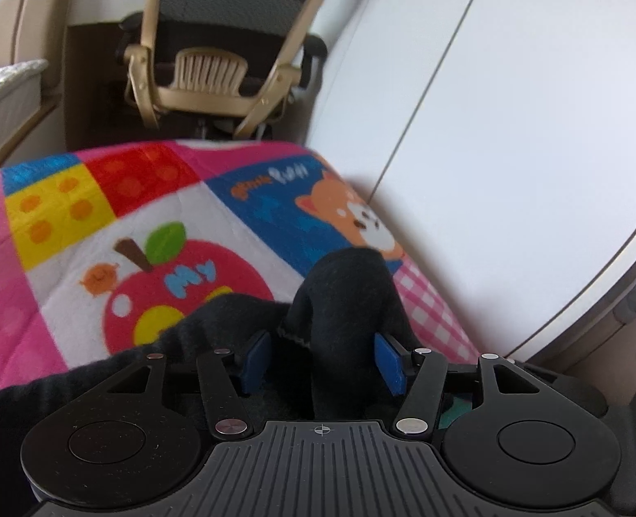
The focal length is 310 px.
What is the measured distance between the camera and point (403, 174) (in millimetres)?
484

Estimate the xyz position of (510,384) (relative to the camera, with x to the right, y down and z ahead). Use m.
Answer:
(0.060, 0.039, 0.076)

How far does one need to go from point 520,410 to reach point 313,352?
9.5 cm

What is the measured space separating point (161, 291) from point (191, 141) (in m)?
0.204

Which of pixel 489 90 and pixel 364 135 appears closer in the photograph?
pixel 489 90

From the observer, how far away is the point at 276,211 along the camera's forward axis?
0.293 metres

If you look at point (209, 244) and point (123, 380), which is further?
point (209, 244)

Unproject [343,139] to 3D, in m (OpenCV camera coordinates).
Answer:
(0.057, -0.272, 0.666)

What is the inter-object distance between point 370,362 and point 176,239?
0.592ft

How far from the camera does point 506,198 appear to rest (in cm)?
30.9

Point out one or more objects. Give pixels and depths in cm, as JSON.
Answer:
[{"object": "beige chair", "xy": [209, 82], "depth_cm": 66.9}, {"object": "garment", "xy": [345, 296], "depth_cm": 13.8}, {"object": "cartoon-print quilt", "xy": [127, 238], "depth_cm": 21.1}, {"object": "blanket", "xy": [197, 222], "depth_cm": 24.9}]

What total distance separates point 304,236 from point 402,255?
117 mm

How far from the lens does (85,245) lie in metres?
0.190

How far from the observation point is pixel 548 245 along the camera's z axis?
25.9 cm

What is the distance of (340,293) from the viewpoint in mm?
139

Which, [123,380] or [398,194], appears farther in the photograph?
[398,194]

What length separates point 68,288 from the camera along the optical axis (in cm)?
16.6

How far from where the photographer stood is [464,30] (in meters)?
0.325
